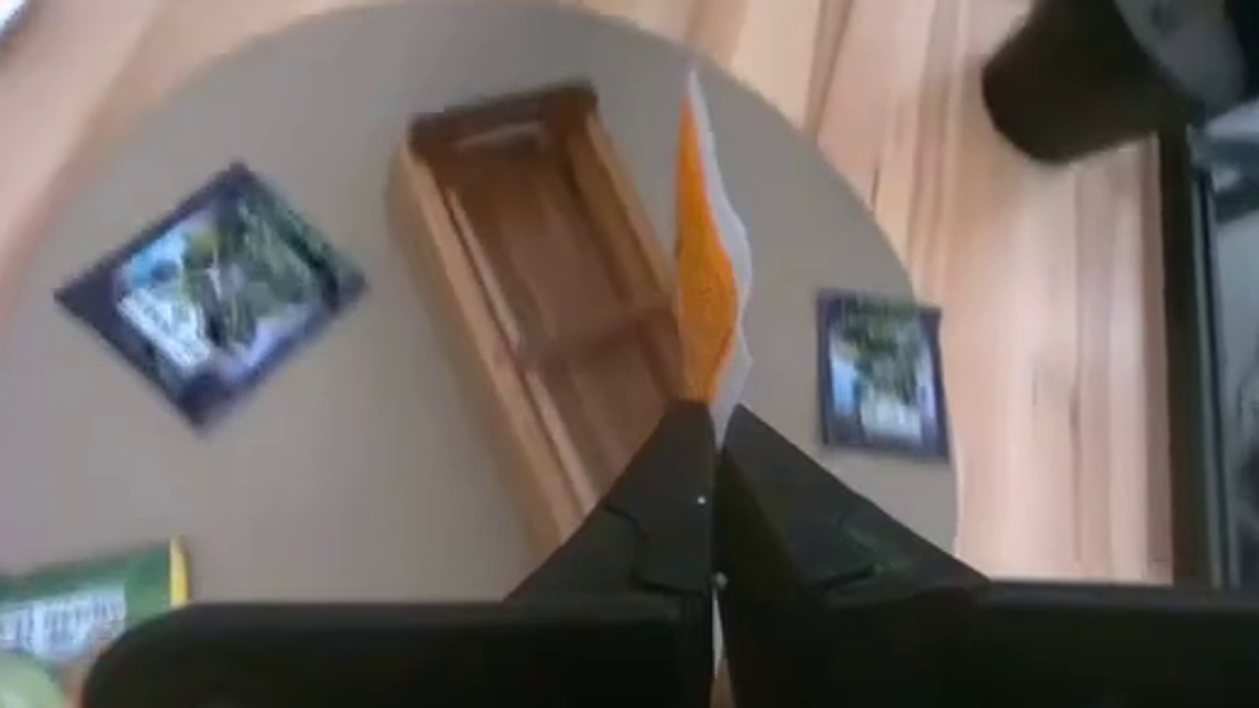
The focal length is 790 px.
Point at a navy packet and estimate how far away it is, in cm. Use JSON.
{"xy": [213, 294], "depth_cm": 27.4}
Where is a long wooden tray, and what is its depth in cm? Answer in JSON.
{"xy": [555, 311], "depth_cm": 31.4}
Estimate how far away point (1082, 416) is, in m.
0.407
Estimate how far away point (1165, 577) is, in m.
0.393
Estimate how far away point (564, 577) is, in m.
0.061
